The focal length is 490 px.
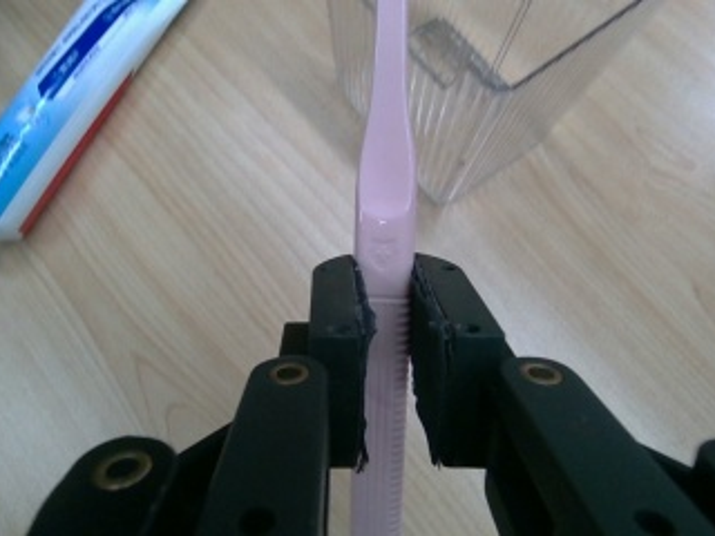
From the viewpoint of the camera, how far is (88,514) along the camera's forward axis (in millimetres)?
49

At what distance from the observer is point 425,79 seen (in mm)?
176

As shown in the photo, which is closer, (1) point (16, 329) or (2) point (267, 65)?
(1) point (16, 329)

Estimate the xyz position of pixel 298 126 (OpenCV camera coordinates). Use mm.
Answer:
(-33, -79, 270)

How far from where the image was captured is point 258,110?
0.895ft

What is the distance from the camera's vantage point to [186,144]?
0.874 ft

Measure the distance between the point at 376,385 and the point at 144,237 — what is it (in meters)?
0.193

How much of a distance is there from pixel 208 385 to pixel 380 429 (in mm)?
149

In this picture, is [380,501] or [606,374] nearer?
[380,501]

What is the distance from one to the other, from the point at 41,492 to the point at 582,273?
279 millimetres

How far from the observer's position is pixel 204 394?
0.755 feet

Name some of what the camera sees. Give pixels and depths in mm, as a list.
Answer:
- ribbed cup [492,90]: 154 mm
- handle [387,144]: 99 mm

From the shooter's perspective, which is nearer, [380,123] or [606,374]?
[380,123]

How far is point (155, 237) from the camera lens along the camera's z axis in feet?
0.825

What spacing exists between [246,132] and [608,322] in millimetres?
213

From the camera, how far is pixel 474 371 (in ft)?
0.250

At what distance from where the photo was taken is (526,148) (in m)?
0.254

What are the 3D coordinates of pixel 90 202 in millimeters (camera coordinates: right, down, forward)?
(-144, -36, 257)
